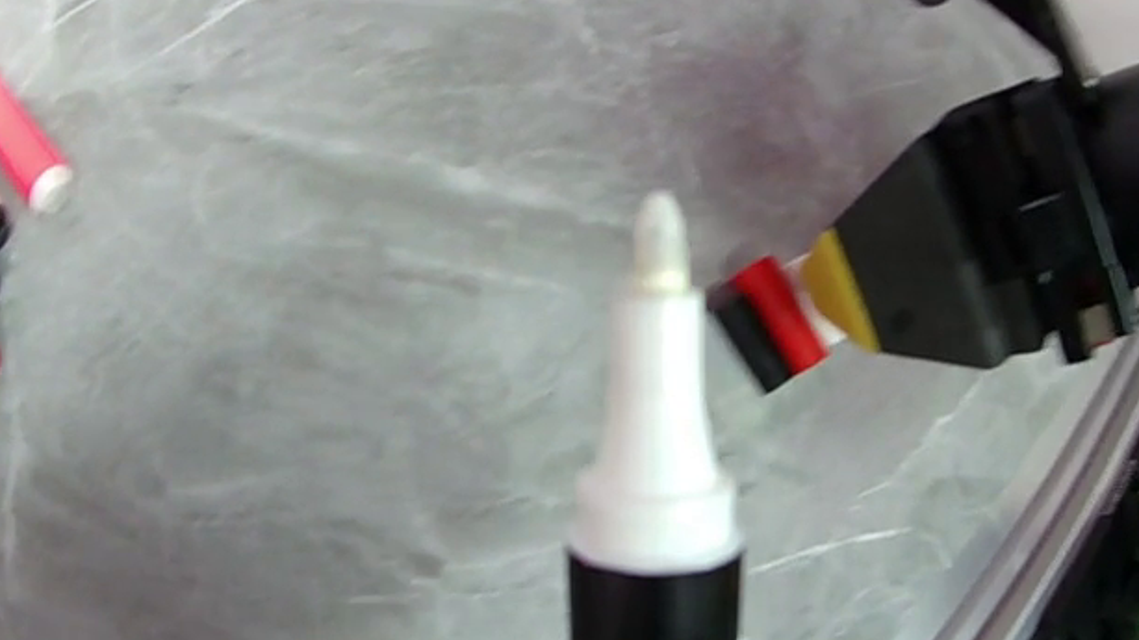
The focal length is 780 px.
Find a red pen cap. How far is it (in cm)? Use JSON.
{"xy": [781, 318], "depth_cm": 24.5}
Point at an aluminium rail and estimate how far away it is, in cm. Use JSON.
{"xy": [1013, 600], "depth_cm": 27.9}
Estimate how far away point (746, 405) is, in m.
0.24
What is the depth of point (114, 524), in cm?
15.5
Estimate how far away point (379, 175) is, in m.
0.21
